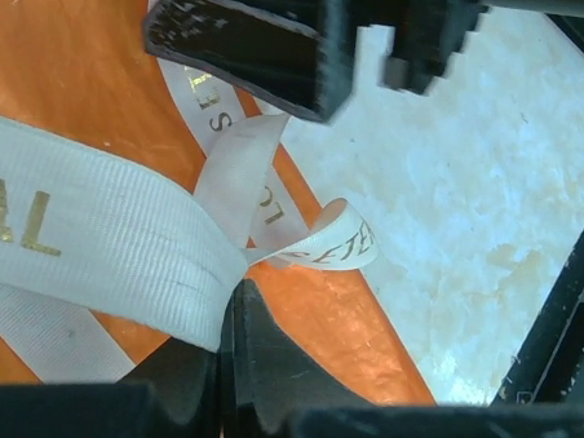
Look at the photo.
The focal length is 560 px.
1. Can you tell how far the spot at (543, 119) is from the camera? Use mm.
405
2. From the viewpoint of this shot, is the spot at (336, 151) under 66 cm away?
Yes.
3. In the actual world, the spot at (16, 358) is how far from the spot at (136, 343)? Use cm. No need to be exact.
4
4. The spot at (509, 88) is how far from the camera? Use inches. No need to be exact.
15
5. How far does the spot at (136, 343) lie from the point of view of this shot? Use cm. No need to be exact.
18
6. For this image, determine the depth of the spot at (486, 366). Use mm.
314
